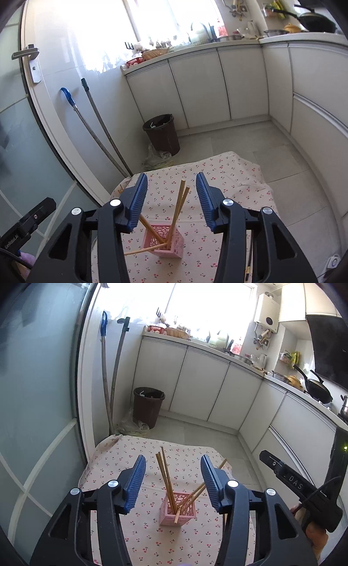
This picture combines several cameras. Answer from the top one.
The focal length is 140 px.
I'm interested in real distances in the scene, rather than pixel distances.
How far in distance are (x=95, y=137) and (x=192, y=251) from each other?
0.606 m

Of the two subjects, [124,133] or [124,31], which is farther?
[124,31]

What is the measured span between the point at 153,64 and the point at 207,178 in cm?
96.3

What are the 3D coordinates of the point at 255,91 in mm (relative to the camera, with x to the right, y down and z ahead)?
(705, -434, 975)

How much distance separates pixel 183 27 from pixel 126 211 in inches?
71.40

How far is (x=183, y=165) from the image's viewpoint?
602 mm

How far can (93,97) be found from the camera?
68.8 centimetres

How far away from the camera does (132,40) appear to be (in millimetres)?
1248

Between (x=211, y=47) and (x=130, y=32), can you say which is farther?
(x=130, y=32)

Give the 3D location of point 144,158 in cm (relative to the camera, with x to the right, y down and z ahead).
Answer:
(-25.4, 14.8, 115.6)

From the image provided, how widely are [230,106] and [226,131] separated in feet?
0.787

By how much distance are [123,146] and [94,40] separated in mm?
846

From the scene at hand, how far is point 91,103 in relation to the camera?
22.09 inches

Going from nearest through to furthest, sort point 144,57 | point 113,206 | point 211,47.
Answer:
point 113,206 → point 211,47 → point 144,57

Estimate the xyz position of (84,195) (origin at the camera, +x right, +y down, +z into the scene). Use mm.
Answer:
(-354, 211, 424)

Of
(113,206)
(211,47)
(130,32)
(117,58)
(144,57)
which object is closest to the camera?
(113,206)

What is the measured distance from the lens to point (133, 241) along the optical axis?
1.113 feet

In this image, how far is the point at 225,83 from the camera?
991 mm

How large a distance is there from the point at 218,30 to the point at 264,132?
1.240m

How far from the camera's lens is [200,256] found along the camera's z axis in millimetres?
258

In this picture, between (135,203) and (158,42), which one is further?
(158,42)

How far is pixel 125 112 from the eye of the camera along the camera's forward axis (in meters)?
1.018

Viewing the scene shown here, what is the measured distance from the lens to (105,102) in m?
0.797
